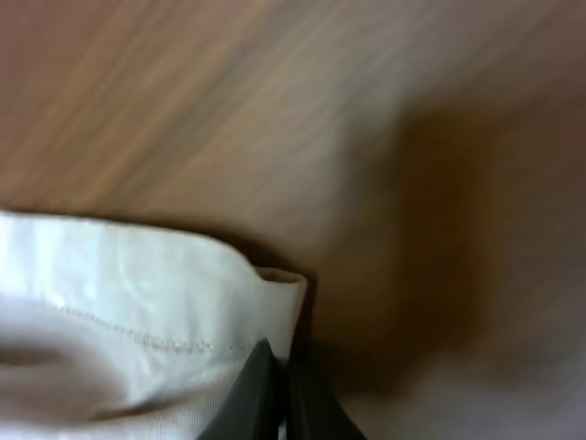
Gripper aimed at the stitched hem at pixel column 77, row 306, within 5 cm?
no

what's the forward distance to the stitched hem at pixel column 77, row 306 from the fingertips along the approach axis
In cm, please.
2.9 cm.

